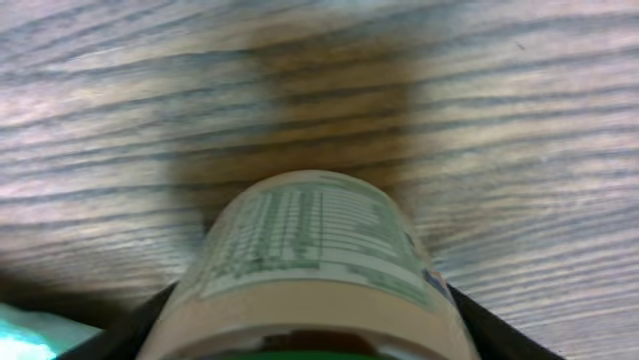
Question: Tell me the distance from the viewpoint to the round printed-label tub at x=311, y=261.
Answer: Around 65 mm

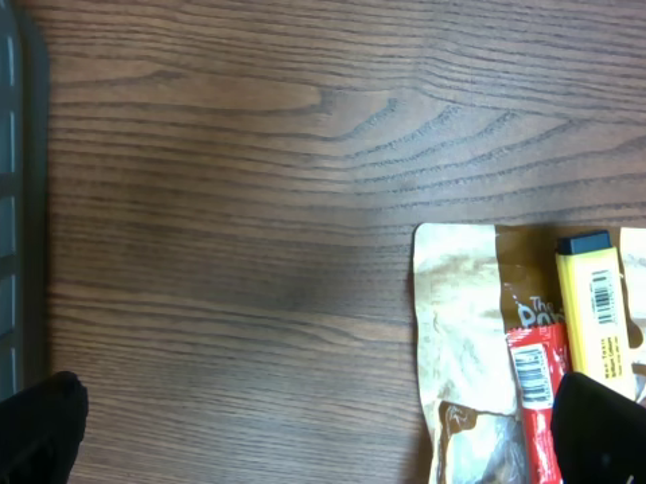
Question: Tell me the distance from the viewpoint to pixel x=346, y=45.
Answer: Around 225 mm

